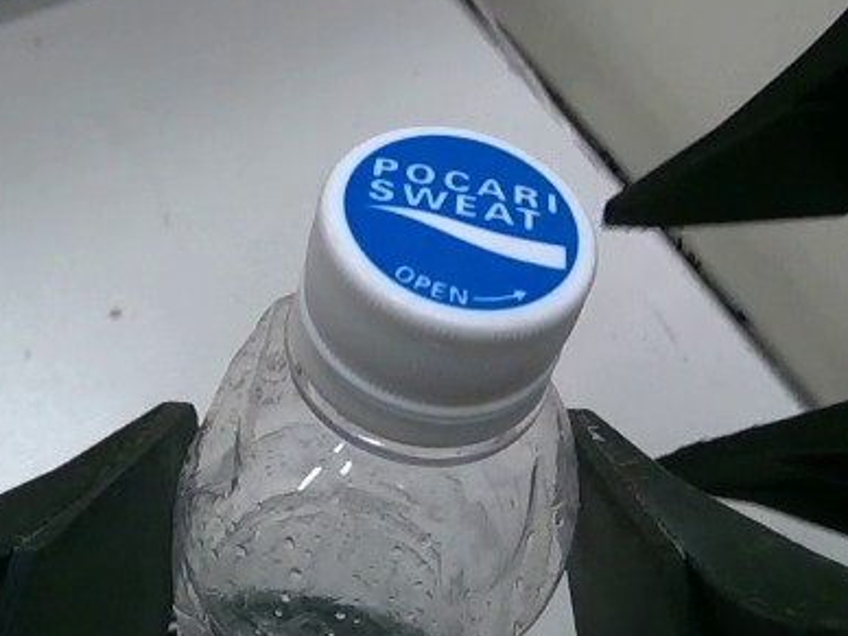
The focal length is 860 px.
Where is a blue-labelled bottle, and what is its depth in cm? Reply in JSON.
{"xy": [381, 481], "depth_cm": 11.4}
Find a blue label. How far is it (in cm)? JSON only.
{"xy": [457, 219], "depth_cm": 10.0}
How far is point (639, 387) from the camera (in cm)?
63.0
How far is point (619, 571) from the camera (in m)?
0.101
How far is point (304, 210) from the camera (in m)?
0.595
